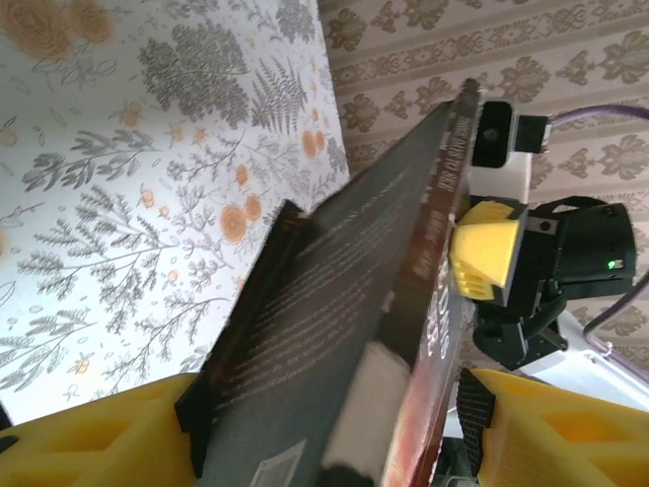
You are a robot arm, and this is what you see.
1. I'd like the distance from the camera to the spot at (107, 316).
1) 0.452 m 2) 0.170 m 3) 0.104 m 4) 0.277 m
4
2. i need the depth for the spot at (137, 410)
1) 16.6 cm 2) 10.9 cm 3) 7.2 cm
3
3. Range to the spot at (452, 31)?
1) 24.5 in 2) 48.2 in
1
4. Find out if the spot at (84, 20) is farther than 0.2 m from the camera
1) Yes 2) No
1
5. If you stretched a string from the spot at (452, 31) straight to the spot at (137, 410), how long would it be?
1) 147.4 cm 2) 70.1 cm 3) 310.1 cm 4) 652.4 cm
2
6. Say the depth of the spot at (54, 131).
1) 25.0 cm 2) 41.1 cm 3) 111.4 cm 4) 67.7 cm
1
